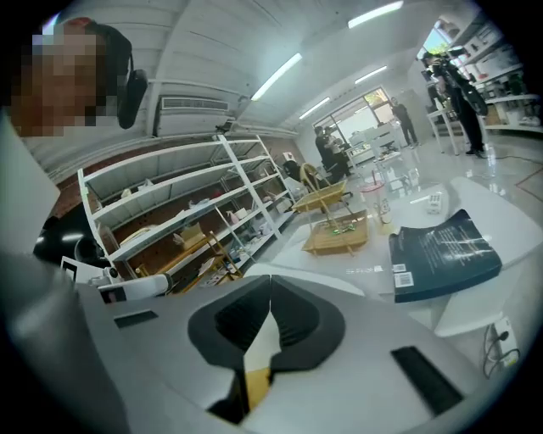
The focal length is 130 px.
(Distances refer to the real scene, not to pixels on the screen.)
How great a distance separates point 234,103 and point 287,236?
3002mm

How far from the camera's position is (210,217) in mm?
1944

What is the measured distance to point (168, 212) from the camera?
1.536m

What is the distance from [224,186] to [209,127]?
1.343 meters

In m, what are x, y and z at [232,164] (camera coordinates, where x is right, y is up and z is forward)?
(-0.595, 0.779, 1.838)

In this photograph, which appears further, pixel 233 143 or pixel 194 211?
pixel 233 143

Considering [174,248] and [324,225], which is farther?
[174,248]

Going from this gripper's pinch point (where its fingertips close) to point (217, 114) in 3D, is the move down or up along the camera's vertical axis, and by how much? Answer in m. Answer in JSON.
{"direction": "up", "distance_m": 2.030}

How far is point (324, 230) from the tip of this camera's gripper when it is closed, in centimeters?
53.0

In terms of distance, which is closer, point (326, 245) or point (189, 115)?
point (326, 245)

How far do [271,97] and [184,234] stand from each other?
11.558 feet

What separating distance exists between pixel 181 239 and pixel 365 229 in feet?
4.784

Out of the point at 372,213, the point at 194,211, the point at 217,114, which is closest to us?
the point at 372,213

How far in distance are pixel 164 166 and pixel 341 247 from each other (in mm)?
2184

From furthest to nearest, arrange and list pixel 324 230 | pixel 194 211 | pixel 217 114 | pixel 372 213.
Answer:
pixel 217 114, pixel 194 211, pixel 324 230, pixel 372 213

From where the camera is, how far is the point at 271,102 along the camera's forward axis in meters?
2.689

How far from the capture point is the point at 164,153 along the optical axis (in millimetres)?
1175

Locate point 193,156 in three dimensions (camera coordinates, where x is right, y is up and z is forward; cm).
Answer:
(-121.5, 91.7, 169.2)

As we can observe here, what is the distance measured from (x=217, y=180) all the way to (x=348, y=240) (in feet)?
7.550

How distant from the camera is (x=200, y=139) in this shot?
2206mm

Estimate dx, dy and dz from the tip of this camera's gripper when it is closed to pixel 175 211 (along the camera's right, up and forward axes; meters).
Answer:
(-1.397, 0.114, 1.499)

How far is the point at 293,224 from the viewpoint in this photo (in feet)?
7.920

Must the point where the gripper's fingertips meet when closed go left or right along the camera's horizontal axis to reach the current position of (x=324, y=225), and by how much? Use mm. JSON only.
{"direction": "right", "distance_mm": 265}

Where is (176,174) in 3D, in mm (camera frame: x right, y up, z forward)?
(-1549, 679, 1760)

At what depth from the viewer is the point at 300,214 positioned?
2753 mm

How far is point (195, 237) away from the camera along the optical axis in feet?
4.009

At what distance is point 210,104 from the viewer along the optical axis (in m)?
1.701
